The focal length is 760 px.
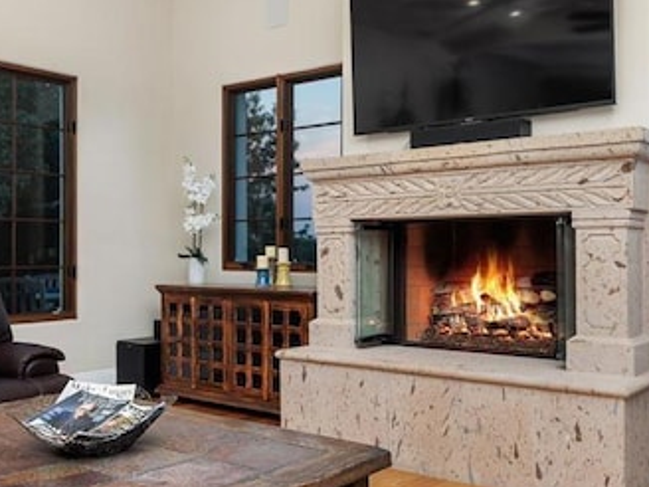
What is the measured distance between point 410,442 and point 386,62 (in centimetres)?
222

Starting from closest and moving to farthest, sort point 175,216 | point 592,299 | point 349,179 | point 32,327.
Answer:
point 592,299
point 349,179
point 32,327
point 175,216

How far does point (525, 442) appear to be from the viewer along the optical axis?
11.6 feet

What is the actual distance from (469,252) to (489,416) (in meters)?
1.18

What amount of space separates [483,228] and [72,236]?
124 inches

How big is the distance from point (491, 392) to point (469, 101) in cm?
161

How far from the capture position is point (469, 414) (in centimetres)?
370

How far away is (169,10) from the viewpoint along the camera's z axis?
6.53 meters

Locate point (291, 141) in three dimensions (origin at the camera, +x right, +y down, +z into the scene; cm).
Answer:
(-25, -78, 579)

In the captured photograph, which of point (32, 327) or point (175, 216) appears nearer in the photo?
point (32, 327)

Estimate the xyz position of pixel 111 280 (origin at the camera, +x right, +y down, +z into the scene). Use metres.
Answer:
(-1.69, 0.29, 6.02)

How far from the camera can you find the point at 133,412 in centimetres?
238

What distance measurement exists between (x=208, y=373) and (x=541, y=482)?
273 cm

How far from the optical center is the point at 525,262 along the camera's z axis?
14.1ft

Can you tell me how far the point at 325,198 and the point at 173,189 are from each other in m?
2.33

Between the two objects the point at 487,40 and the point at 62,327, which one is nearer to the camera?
the point at 487,40

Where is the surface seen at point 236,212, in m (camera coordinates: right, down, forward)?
(-0.71, -0.25, 6.16)

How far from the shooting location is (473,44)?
13.7ft

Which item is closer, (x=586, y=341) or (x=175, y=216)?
(x=586, y=341)

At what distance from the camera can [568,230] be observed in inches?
147

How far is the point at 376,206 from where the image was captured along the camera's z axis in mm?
4317

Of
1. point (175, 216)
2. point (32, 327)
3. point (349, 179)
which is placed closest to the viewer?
point (349, 179)

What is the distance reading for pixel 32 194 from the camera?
5575 millimetres
